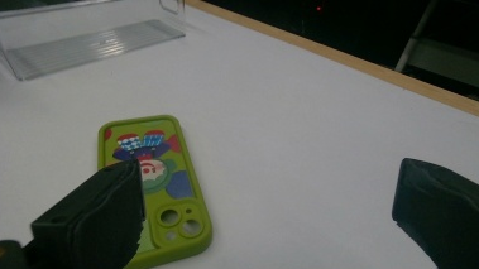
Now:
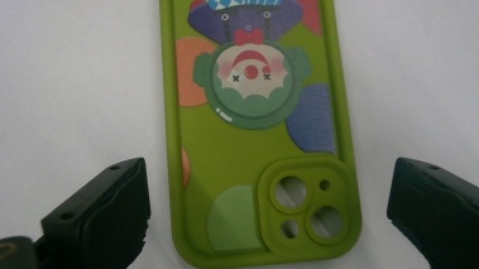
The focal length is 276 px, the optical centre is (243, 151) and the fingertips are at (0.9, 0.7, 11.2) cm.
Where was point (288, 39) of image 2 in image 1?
[164, 156]
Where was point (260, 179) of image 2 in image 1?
[151, 213]
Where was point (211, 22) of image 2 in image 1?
[125, 155]
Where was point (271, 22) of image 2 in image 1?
[155, 151]
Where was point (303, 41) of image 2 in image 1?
[172, 155]
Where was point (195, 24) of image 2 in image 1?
[116, 157]
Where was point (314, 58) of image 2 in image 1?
[177, 158]
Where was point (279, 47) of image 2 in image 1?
[160, 159]
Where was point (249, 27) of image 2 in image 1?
[144, 154]
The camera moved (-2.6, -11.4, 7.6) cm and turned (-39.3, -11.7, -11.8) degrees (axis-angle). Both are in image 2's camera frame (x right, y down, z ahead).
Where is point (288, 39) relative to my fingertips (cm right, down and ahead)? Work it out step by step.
Match in image 1: (164, 156)
Lens distortion: small
With the camera's turn undone = (164, 156) rotated by (39.3, 11.7, 11.8) degrees = (235, -78)
Parallax in y = -78 - 39 = -117 px
Pixels from centre = -78 - 151 = -229 px
Depth = (focal length × move down - pixels from centre × move ahead) / parallax = (276 × (-11.4) - (-229) × 7.6) / (-117) = (-3146.4 - (-1740.4)) / (-117) = -1406 / (-117) = 12.0 cm
Right of the camera = (x - centre x) × depth / focal length = (288 - 243) × 12.0 / 276 = 2.0 cm
Down from the camera = (y - centre y) × depth / focal length = (39 - 151) × 12.0 / 276 = -4.9 cm
Offset = (right, down, depth) - fingertips = (2.0, -4.9, 12.0) - (0.9, 0.7, 11.2) = (1.1, -5.6, 0.8) cm
Between the fingers? no
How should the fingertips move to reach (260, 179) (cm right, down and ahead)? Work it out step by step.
Match in image 1: (151, 213)
Lens distortion: small
With the camera's turn undone = (151, 213) rotated by (39.3, 11.7, 11.8) degrees = (215, -2)
Parallax in y = -2 - 179 = -181 px
Pixels from centre = -2 - 151 = -153 px
Depth = (focal length × move down - pixels from centre × move ahead) / parallax = (276 × (-11.4) - (-153) × 7.6) / (-181) = (-3146.4 - (-1162.8)) / (-181) = -1983.6 / (-181) = 11.0 cm
Right of the camera = (x - centre x) × depth / focal length = (260 - 243) × 11.0 / 276 = 0.7 cm
Down from the camera = (y - centre y) × depth / focal length = (179 - 151) × 11.0 / 276 = 1.1 cm
Offset = (right, down, depth) - fingertips = (0.7, 1.1, 11.0) - (0.9, 0.7, 11.2) = (-0.2, 0.4, -0.2) cm
Between the fingers? yes
